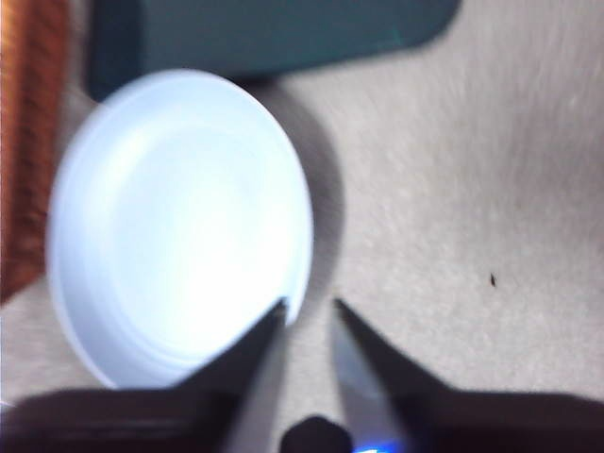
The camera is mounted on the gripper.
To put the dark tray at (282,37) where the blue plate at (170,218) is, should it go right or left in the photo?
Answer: left
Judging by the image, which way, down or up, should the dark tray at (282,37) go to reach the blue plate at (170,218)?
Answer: down
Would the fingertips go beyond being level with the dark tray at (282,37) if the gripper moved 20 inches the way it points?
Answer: Yes.
